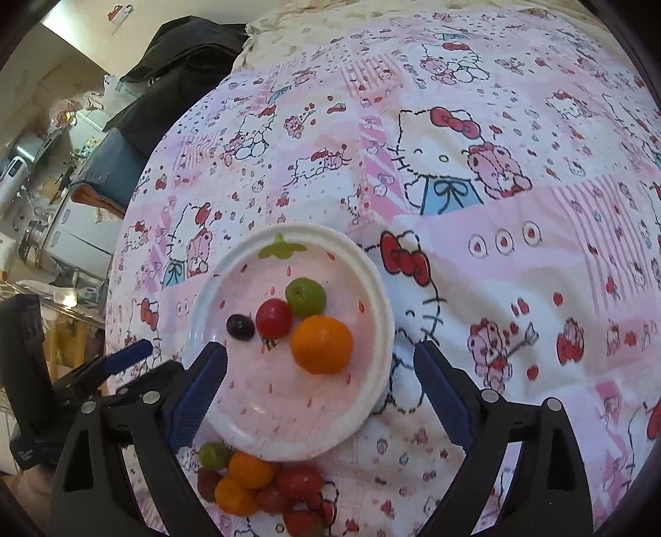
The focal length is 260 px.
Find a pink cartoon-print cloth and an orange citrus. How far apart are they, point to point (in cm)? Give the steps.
Pink cartoon-print cloth: pixel (487, 153), depth ≈ 16.3 cm
Orange citrus: pixel (322, 342), depth ≈ 16.0 cm
Difference across the image ≈ 20.2 cm
Depth difference = 16.3 − 16.0 = 0.3 cm
Total distance = √(difference across the image² + depth difference²) = √(20.2² + 0.3²) = 20.2 cm
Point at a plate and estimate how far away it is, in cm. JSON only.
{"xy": [274, 411], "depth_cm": 19.1}
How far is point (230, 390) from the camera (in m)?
0.212
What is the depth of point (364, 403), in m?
0.147
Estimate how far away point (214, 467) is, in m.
0.173
